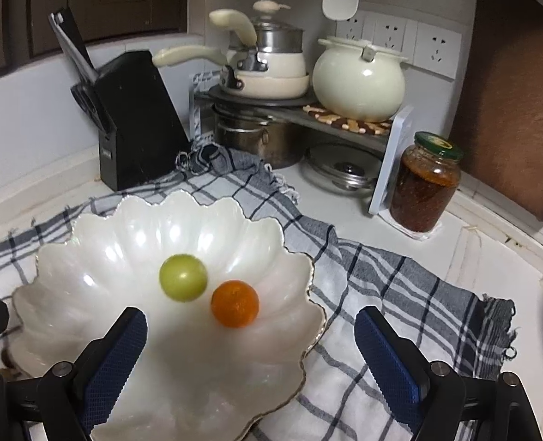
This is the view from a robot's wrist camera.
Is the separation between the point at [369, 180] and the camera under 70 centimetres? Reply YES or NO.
YES
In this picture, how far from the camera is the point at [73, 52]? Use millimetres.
about 262 millimetres
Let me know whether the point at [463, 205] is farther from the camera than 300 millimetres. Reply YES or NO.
YES
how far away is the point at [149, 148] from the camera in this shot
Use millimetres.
about 437 millimetres
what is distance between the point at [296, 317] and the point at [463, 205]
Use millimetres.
about 440 millimetres
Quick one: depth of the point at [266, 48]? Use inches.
about 16.7 inches
